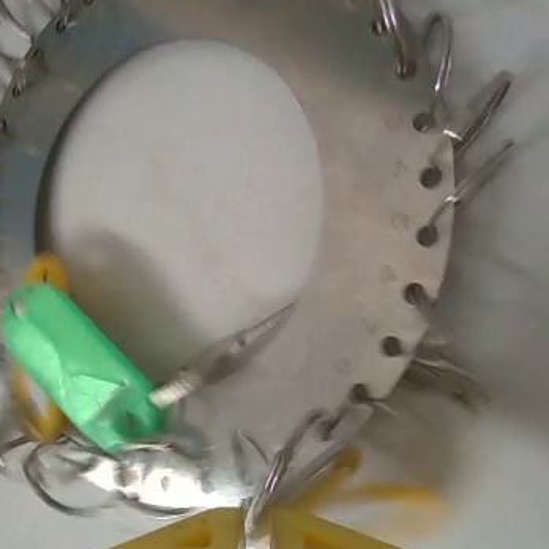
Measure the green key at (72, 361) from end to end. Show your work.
Actual size: about 4.7 cm
Edge pixels: (13, 296), (144, 439)
Apparent size = sqrt((144 - 13)^2 + (439 - 296)^2) = 194 px
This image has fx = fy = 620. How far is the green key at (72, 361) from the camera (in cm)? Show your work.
Distance = focal length * actual size / apparent size = 620 * 4.7 / 194 = 15.0 cm
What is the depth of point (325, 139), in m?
0.139
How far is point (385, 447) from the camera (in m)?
0.140
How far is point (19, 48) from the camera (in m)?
0.180
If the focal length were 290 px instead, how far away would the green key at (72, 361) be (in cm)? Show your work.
Distance = focal length * actual size / apparent size = 290 * 4.7 / 194 = 7.0 cm
